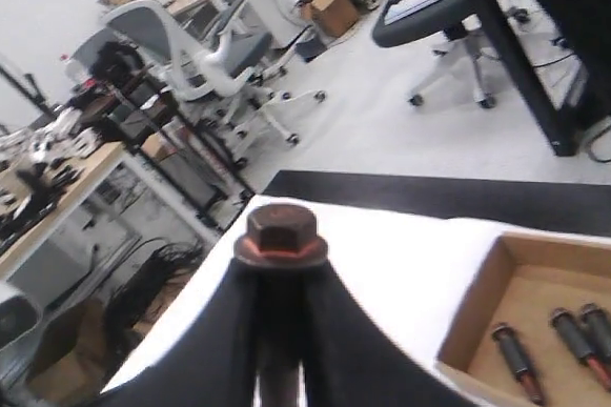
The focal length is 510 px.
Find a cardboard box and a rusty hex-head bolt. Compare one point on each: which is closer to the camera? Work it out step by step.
Cardboard box: pixel (332, 8), depth ≈ 323.1 cm
Rusty hex-head bolt: pixel (281, 240), depth ≈ 10.3 cm
Comparison: 10.3 < 323.1
Closer: rusty hex-head bolt
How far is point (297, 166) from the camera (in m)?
2.446
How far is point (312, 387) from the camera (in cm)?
9.7
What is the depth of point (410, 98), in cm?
220.4
